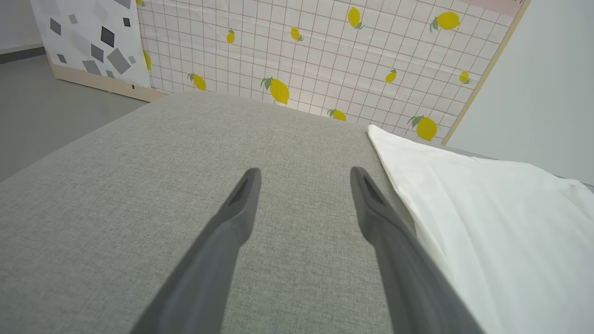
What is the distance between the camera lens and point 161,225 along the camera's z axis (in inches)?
6.84

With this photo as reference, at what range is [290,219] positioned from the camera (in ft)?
0.635

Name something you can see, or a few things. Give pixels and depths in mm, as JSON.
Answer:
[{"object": "lemon-patterned grid screen", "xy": [325, 56], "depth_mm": 786}, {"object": "garment", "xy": [487, 208], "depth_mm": 247}]

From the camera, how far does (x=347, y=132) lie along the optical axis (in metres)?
0.348

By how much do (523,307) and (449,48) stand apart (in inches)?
30.91

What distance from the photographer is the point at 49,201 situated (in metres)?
0.177

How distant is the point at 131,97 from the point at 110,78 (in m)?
0.112

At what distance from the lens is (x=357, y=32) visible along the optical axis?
2.390ft

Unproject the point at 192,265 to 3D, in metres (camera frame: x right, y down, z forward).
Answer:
(-0.029, 0.030, 0.062)

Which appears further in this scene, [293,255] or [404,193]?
[404,193]

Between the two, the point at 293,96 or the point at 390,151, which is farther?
the point at 293,96

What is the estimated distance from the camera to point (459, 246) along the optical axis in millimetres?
195

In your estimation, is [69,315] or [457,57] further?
[457,57]

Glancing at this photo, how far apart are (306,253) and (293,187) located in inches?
2.76

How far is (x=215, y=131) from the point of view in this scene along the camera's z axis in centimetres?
29.2

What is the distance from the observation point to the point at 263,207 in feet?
0.656

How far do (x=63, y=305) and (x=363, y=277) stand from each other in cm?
18.9

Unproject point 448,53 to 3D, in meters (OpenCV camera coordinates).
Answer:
(0.488, -0.343, 0.712)
